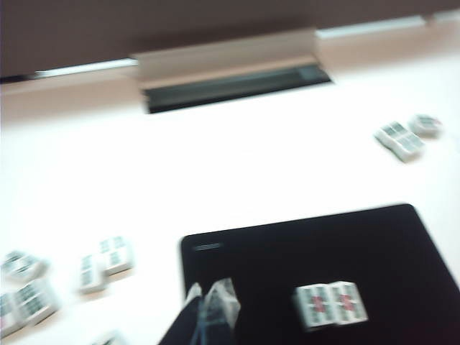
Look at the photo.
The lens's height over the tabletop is 441 mm.
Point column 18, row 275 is 23 mm above the tabletop.
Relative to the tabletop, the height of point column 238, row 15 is 97 mm.
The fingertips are 341 mm off the tabletop.
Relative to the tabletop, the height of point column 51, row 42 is 83 mm.
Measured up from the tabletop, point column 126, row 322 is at 0 mm.
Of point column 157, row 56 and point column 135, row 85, point column 157, row 56 is higher.
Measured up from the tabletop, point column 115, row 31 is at 91 mm.
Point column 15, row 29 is 115 mm above the tabletop.
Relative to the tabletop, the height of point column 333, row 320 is 48 mm.
